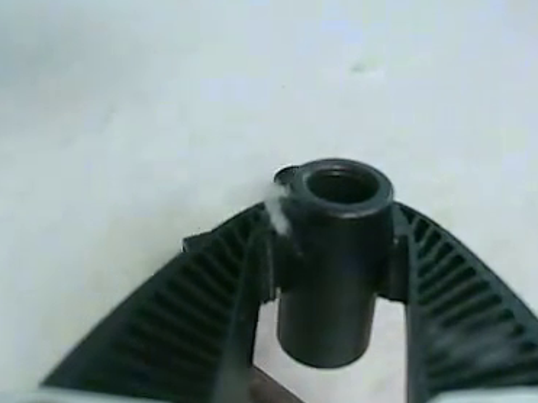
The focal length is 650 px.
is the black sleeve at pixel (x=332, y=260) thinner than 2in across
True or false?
true
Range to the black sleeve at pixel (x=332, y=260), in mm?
about 117mm
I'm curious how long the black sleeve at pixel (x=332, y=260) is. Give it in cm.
about 4.2cm
